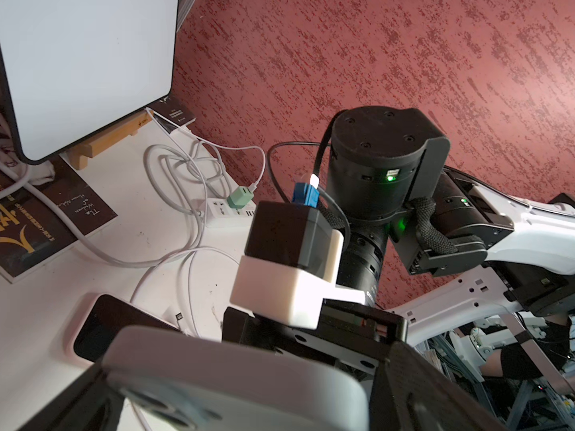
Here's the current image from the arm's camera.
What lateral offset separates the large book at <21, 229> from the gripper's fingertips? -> Left 27.0 cm
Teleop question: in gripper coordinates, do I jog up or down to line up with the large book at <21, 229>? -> Down
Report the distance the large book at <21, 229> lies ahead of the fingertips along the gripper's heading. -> Roughly 19.8 cm
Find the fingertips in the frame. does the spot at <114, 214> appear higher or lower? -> Higher
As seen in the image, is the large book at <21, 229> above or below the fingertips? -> Above
